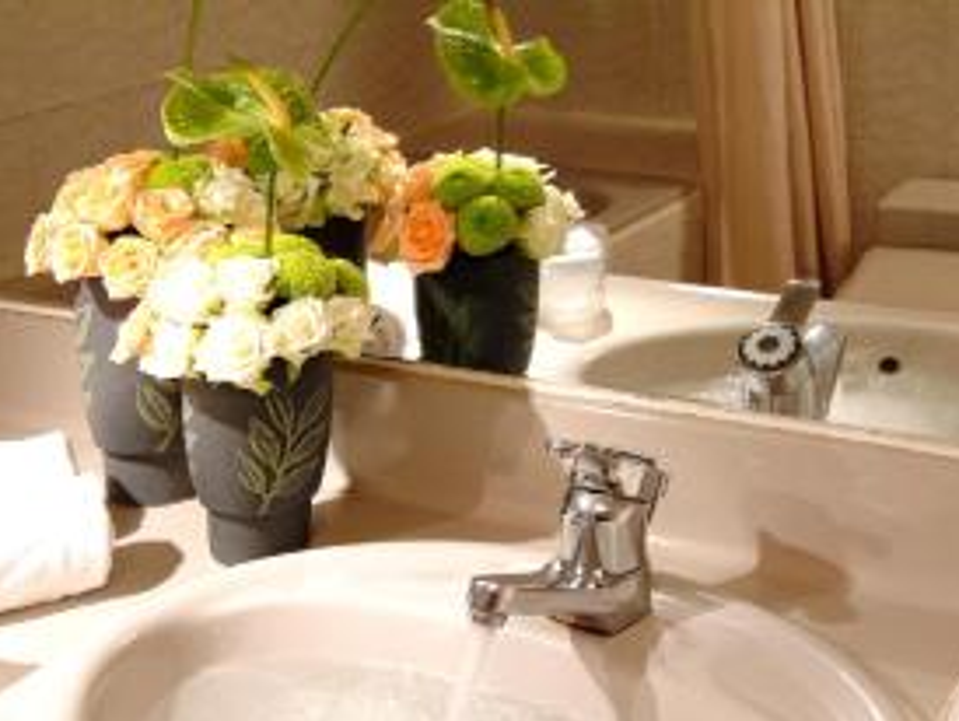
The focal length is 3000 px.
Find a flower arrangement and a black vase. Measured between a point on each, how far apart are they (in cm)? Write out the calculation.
Flower arrangement: pixel (246, 313), depth ≈ 171.8 cm
Black vase: pixel (127, 411), depth ≈ 187.7 cm
Offset across the image ≈ 10.3 cm
Depth offset = 187.7 − 171.8 = 15.9 cm
Straight-line distance = √(offset across the image² + depth offset²) = √(10.3² + 15.9²) = 18.9 cm
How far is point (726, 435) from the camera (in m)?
1.776
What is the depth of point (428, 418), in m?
1.883
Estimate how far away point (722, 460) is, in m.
1.780
